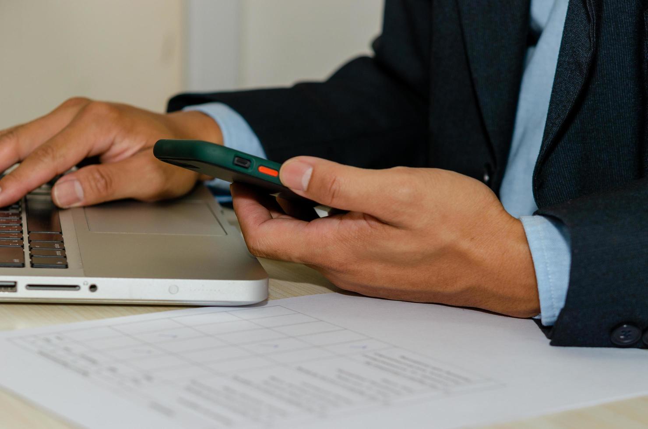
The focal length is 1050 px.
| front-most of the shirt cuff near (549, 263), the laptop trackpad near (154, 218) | The shirt cuff. |
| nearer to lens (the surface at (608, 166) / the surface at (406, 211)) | The surface at (406, 211). |
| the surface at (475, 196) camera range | 55 cm. |
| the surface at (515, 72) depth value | 75 cm. |
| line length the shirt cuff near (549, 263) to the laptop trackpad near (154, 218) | 25 cm. |
